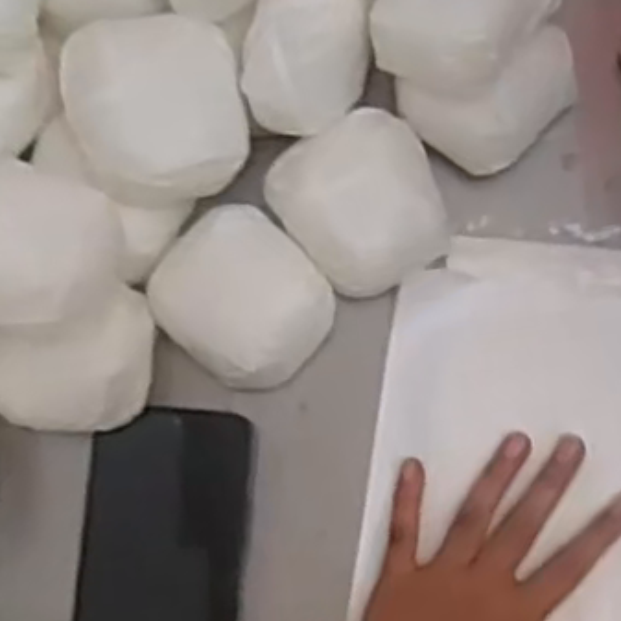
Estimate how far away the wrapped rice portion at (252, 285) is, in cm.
55.4
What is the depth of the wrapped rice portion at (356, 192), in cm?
56.4
